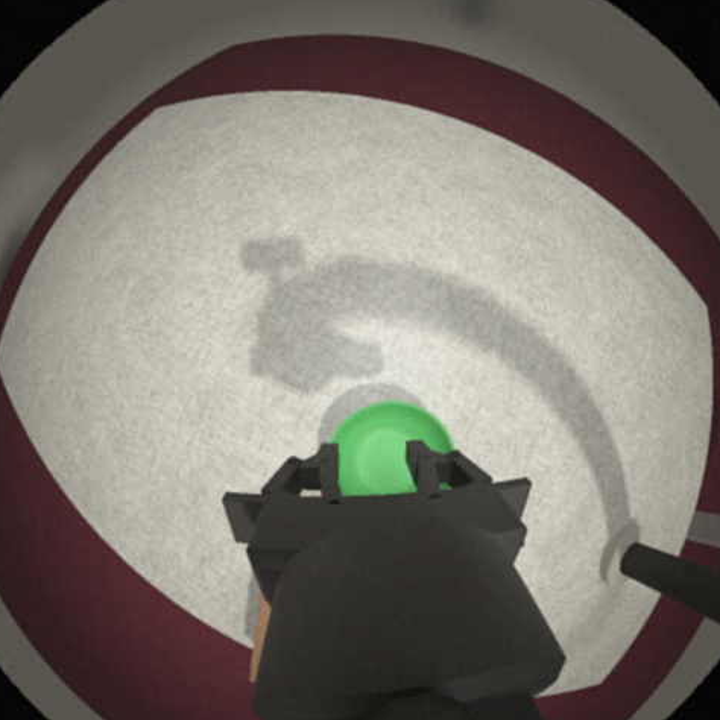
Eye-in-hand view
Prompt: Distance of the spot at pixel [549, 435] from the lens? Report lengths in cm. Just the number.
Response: 24.3

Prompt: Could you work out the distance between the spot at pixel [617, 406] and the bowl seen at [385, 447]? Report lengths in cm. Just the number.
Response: 30.1

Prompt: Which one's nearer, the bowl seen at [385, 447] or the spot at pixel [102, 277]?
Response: bowl seen at [385, 447]

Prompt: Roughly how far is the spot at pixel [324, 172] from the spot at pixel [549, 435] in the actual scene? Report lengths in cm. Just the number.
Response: 41.7

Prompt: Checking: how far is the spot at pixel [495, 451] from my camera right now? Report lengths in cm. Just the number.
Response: 24.0

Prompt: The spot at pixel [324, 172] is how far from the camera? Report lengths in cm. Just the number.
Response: 32.4

